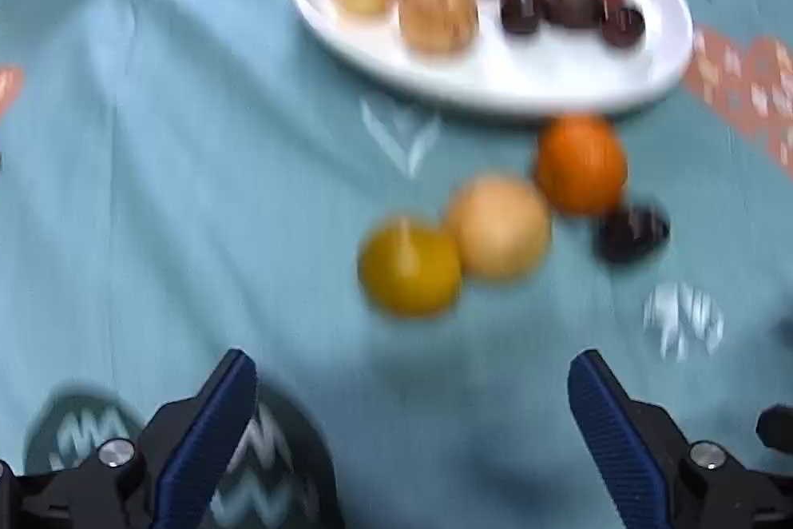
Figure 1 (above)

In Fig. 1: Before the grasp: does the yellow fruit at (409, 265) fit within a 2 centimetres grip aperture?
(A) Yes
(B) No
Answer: (B)
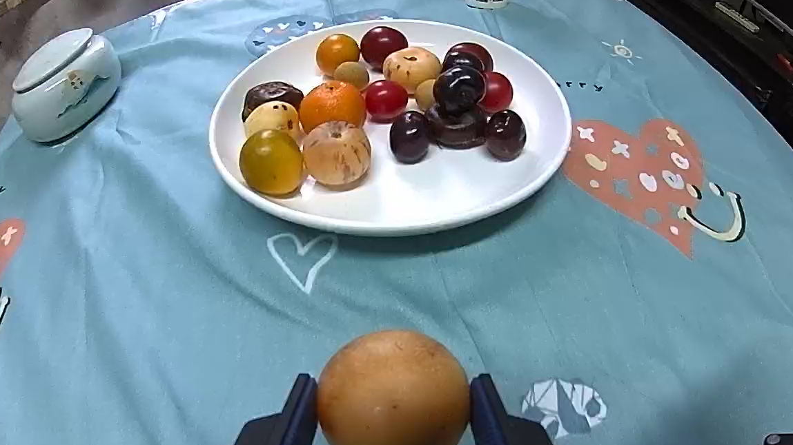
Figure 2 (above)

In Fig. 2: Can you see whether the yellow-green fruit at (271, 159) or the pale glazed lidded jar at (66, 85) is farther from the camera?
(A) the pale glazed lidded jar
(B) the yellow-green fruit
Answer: (A)
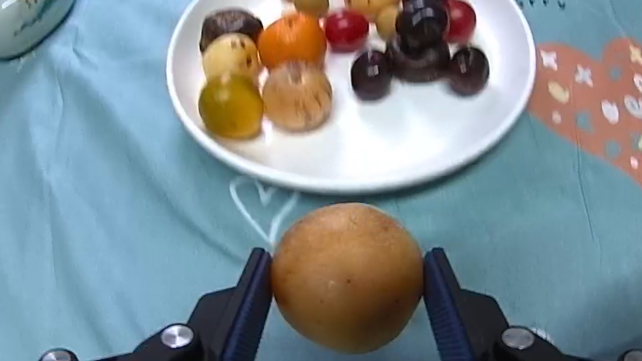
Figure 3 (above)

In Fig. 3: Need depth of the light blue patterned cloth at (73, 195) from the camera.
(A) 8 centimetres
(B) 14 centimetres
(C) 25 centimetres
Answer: (C)
